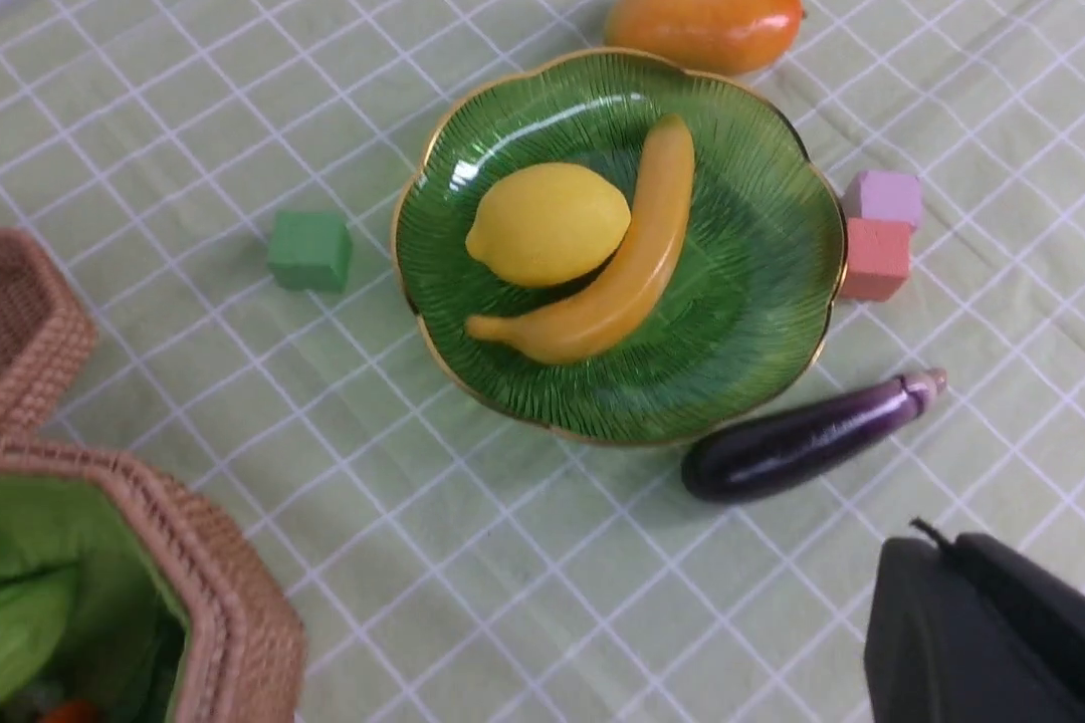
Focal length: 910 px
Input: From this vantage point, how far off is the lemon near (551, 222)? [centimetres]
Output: 47.1
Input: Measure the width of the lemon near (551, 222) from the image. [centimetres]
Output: 7.4
